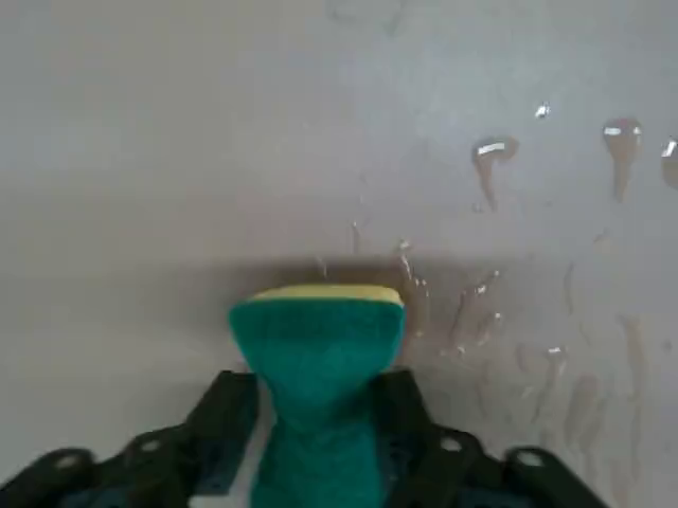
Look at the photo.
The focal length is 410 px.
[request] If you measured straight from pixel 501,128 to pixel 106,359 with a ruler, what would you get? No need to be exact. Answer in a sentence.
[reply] It comes to 203 millimeters.
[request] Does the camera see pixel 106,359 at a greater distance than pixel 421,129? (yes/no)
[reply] yes
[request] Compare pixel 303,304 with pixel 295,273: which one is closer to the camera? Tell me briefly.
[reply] Closer: pixel 303,304
